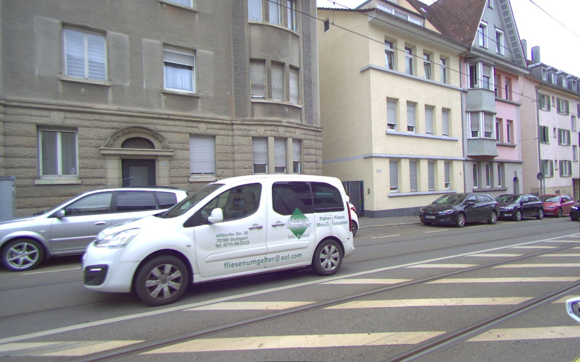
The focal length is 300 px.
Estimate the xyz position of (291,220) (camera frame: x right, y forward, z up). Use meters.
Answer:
(-0.01, 4.91, -0.59)

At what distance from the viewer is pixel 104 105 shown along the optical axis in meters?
10.0

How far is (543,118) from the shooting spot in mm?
27294

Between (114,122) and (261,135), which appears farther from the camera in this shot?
(261,135)

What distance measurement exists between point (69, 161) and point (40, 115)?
1607 millimetres

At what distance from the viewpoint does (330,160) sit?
18.8 meters

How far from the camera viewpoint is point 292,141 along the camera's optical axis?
45.0 ft

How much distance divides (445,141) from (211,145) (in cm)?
1515

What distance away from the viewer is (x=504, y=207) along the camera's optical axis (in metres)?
16.0

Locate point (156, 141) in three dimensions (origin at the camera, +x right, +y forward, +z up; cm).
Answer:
(-499, 1096, 150)

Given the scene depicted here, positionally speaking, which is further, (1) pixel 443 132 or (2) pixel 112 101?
(1) pixel 443 132

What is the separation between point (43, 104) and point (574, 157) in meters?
43.0

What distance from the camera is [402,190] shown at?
17024 mm

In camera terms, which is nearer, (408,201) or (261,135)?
(261,135)

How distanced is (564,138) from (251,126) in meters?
33.5

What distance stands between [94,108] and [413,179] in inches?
639

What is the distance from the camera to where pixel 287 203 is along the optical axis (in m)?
5.23

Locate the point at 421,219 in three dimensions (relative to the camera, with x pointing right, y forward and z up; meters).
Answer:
(5.92, 13.61, -1.58)

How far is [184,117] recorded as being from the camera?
37.4 feet

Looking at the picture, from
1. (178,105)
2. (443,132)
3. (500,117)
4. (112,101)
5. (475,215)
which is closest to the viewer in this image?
(112,101)

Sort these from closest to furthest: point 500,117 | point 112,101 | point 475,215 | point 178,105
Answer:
point 112,101
point 178,105
point 475,215
point 500,117

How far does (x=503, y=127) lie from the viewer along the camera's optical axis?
2347cm

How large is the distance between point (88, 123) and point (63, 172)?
1.73m
